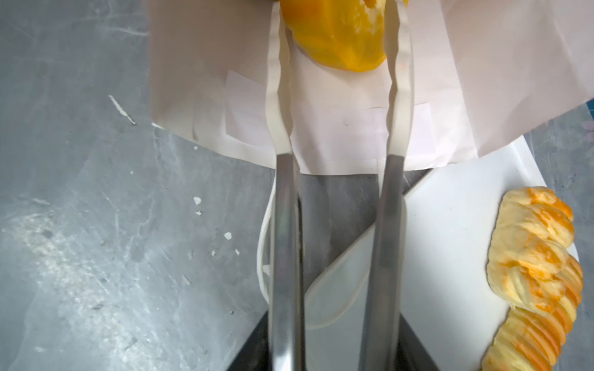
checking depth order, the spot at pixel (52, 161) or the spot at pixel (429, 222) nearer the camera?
the spot at pixel (52, 161)

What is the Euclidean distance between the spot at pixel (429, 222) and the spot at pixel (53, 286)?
245 millimetres

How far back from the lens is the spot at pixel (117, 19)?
159 millimetres

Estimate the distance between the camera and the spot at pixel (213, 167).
165 millimetres

